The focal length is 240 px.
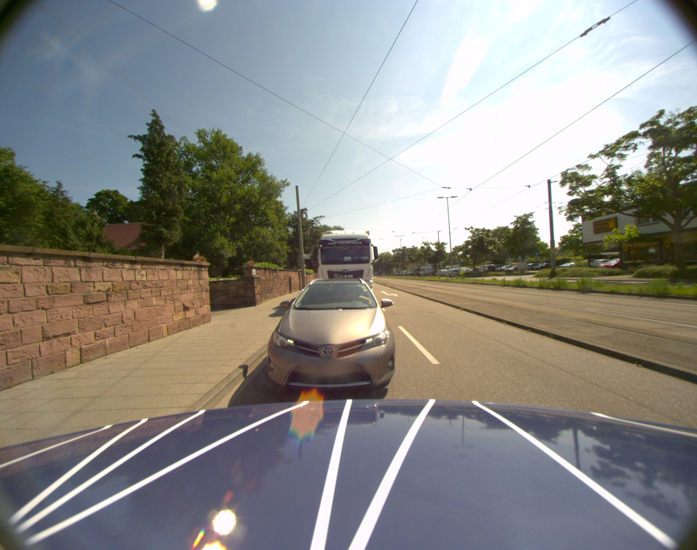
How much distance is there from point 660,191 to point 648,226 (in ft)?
29.0

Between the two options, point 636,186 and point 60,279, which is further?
point 636,186

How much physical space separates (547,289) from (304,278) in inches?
750

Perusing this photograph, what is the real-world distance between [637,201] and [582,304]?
16433mm

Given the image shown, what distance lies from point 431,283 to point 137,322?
91.4 ft

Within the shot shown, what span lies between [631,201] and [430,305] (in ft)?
60.2

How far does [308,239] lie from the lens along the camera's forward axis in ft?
127

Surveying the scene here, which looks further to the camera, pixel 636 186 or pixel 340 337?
pixel 636 186

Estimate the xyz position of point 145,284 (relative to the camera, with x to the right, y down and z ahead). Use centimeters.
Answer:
(-469, 15, 564)

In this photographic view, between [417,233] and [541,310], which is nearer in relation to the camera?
[541,310]

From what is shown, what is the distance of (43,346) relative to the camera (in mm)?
3722

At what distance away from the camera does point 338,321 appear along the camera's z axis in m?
3.75

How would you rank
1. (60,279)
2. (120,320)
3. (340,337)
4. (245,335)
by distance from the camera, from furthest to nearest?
(245,335) → (120,320) → (60,279) → (340,337)

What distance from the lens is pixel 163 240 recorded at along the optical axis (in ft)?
45.0

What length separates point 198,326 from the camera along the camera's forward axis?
7407mm

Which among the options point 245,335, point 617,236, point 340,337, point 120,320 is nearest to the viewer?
point 340,337

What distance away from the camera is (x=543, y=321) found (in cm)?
728

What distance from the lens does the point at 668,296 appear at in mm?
8727

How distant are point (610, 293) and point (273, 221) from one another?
30.4m

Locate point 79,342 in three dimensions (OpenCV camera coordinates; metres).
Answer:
(-4.66, 1.12, 4.21)

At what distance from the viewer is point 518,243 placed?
132 ft

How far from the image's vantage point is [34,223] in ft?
85.1

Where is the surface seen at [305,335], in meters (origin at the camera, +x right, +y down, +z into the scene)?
(-0.59, 0.76, 3.22)
